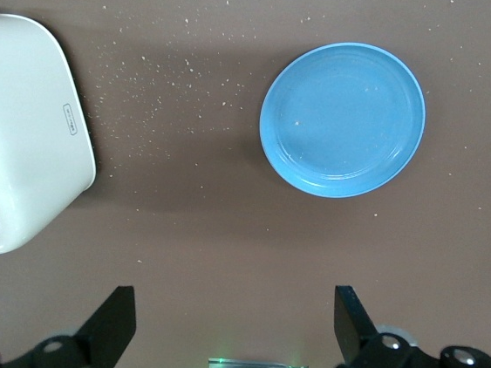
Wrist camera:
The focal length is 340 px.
Check this for me: is the blue plate at (343, 117) wider than 0.084m? Write 1 for yes and 0 for no.
1
Horizontally speaking, does the blue plate at (343, 117) need to move left or right to be in the middle of the image?
left
in the frame, does the blue plate at (343, 117) sit left or right of the white toaster?
right
